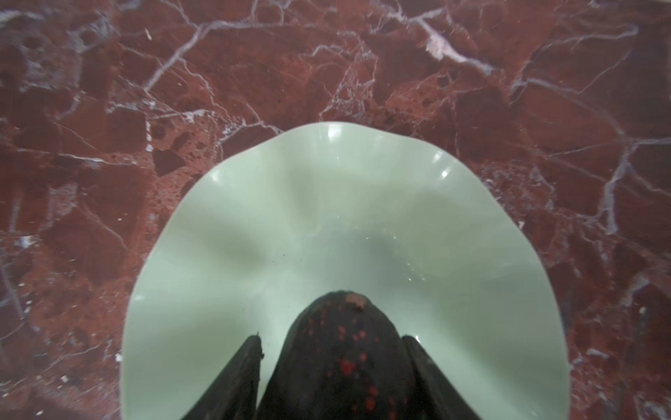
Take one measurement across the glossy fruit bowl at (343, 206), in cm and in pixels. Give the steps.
True size ≈ 21.7 cm
Edge pixels: (142, 271), (543, 271)
Apparent size = 543 - 142 = 401 px
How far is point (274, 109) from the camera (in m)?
0.215
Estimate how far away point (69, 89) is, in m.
0.222
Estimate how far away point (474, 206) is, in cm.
13.3
